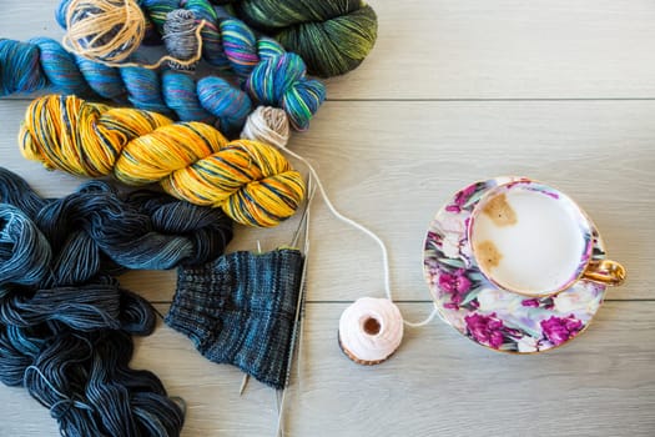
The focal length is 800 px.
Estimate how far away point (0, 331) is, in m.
0.598
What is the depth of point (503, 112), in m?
0.681
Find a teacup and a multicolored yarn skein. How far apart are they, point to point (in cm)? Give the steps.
Teacup: pixel (535, 241), depth ≈ 59.1 cm
Multicolored yarn skein: pixel (164, 157), depth ≈ 59.7 cm
Difference in the image plane ≈ 28.4 cm
Depth difference = 59.7 - 59.1 = 0.6 cm
Distance = sqrt(difference in the image plane^2 + depth difference^2) = sqrt(28.4^2 + 0.6^2) = 28.4 cm
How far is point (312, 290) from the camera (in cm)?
64.0
